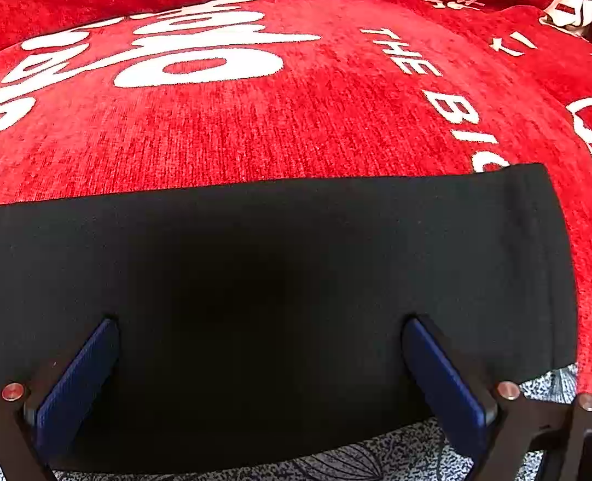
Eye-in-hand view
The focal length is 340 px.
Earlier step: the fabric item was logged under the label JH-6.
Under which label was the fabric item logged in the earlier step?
The fabric item was logged under the label JH-6.
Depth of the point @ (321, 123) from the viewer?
161 millimetres
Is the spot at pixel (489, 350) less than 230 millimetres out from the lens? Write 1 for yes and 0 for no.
1
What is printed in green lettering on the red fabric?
The lettering is white, not green.
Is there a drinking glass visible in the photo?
No, there is no drinking glass visible in the photo.
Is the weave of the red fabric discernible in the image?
Yes, the image is sharp enough to show the texture of the red fabric.
